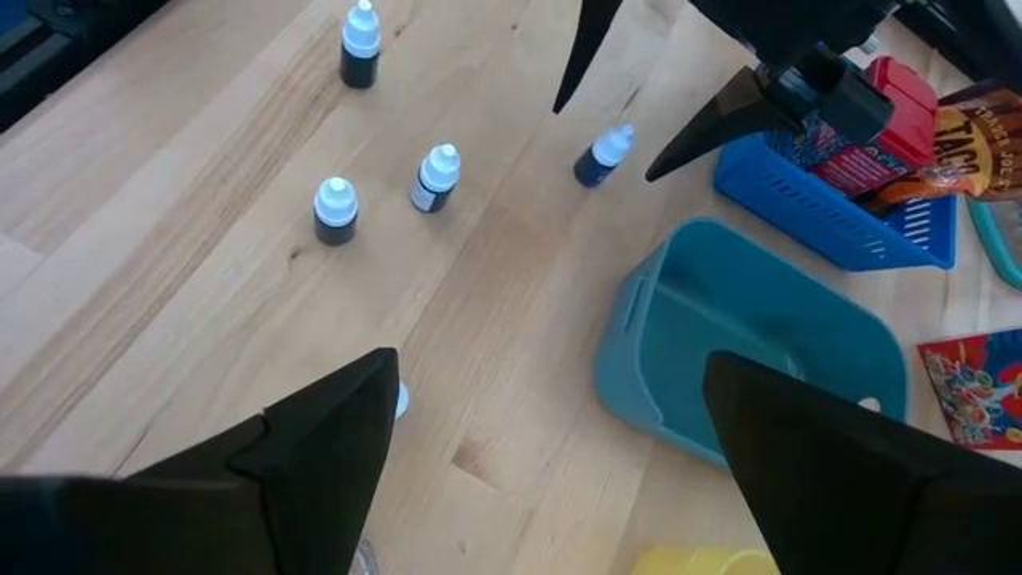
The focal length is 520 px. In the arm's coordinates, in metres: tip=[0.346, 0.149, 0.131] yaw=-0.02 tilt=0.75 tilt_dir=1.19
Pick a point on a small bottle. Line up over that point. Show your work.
Small bottle: at (604, 154)
Going straight down, the gripper lands at: (431, 423)
Offset right in the picture ≈ 0.081 m
Offset up in the picture ≈ 0.142 m
Picture right, in the arm's axes = (cos(yaw), sin(yaw)) = (cos(-0.02), sin(-0.02)) = (1.000, -0.020)
Picture up, in the arm's axes = (-sin(yaw), cos(yaw)) = (0.020, 1.000)
Move = offset right × picture right + offset up × picture up = 0.081 × (1.000, -0.020) + 0.142 × (0.020, 1.000) = (0.084, 0.140) m
Target = tip + move = (0.346, 0.149) + (0.084, 0.140) = (0.430, 0.289) m
Length of the move = √(0.084² + 0.140²) = 0.163 m
Lined up before moving (within 0.02 m)? 0.163 ≥ 0.02, so no
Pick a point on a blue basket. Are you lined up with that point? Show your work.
Blue basket: at (906, 240)
Going straight down, the gripper lands at: (431, 423)
Offset right in the picture ≈ 0.265 m
Offset up in the picture ≈ 0.106 m
Picture right, in the arm's axes = (cos(yaw), sin(yaw)) = (cos(-0.02), sin(-0.02)) = (1.000, -0.020)
Picture up, in the arm's axes = (-sin(yaw), cos(yaw)) = (0.020, 1.000)
Move = offset right × picture right + offset up × picture up = 0.265 × (1.000, -0.020) + 0.106 × (0.020, 1.000) = (0.267, 0.101) m
Target = tip + move = (0.346, 0.149) + (0.267, 0.101) = (0.613, 0.250) m
Length of the move = √(0.267² + 0.101²) = 0.285 m
Lined up (within 0.02 m)? 0.285 ≥ 0.02, so no
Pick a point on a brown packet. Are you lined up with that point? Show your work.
Brown packet: at (978, 142)
Going straight down, the gripper lands at: (431, 423)
Offset right in the picture ≈ 0.304 m
Offset up in the picture ≈ 0.163 m
Picture right, in the arm's axes = (cos(yaw), sin(yaw)) = (cos(-0.02), sin(-0.02)) = (1.000, -0.020)
Picture up, in the arm's axes = (-sin(yaw), cos(yaw)) = (0.020, 1.000)
Move = offset right × picture right + offset up × picture up = 0.304 × (1.000, -0.020) + 0.163 × (0.020, 1.000) = (0.307, 0.157) m
Target = tip + move = (0.346, 0.149) + (0.307, 0.157) = (0.653, 0.306) m
Length of the move = √(0.307² + 0.157²) = 0.345 m
Lined up (within 0.02 m)? 0.345 ≥ 0.02, so no
